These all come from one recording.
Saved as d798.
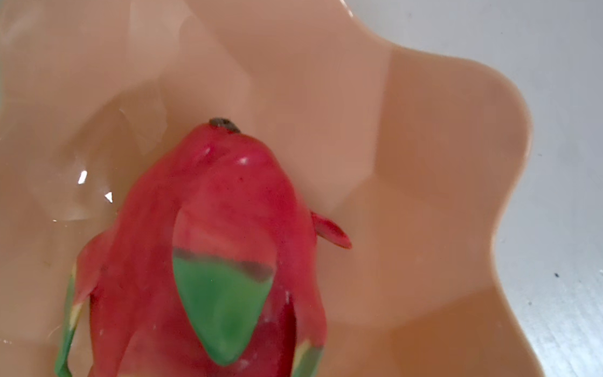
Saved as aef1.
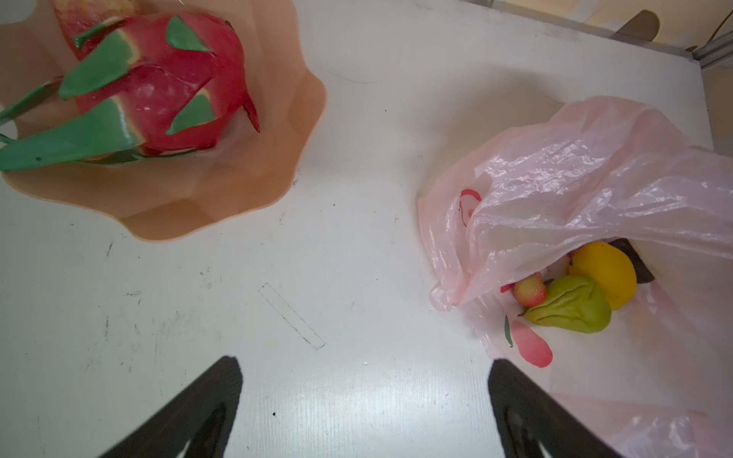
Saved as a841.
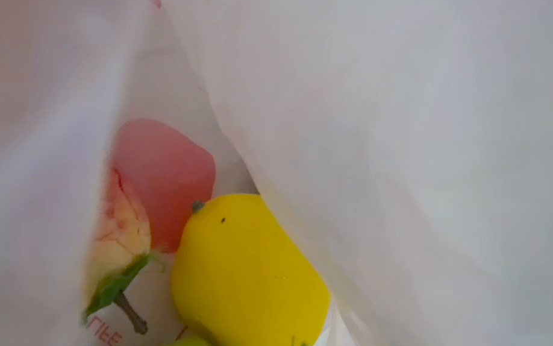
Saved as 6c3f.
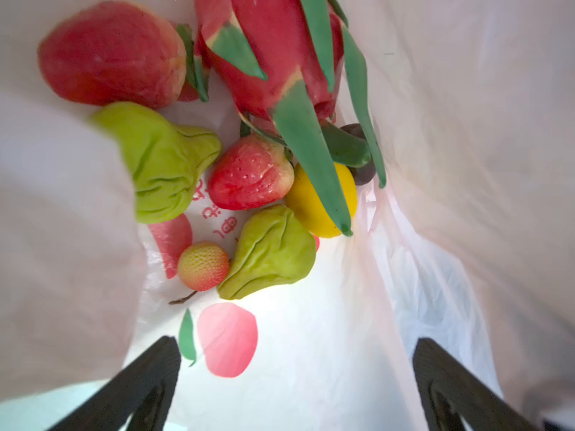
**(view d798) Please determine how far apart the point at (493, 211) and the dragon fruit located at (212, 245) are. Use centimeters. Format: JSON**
{"result_cm": 10.0}

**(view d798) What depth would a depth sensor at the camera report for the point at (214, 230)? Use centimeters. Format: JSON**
{"result_cm": 9.5}

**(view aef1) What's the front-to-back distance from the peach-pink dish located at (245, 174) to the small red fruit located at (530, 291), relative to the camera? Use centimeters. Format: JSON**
{"result_cm": 6.8}

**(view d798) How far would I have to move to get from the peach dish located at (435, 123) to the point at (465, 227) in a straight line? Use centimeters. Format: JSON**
{"result_cm": 3.7}

